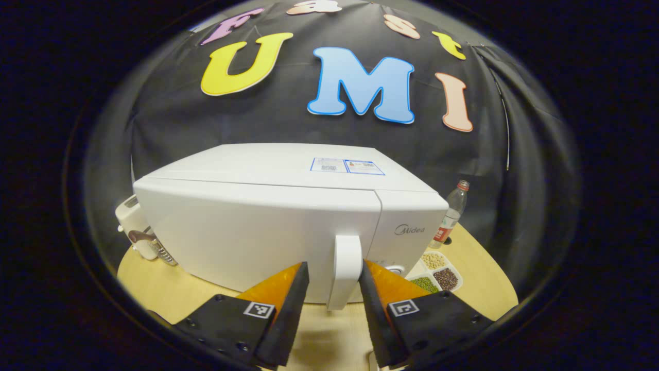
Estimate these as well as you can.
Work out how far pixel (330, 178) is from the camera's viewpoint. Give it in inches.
That's 6.3 in.
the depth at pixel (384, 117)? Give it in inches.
18.3 in.
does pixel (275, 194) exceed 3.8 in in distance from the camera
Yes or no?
yes
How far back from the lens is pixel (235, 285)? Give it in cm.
It's 19.2 cm away.
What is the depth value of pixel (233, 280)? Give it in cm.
Roughly 18.2 cm from the viewpoint.
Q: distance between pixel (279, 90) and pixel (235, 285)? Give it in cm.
Close to 55.7 cm.
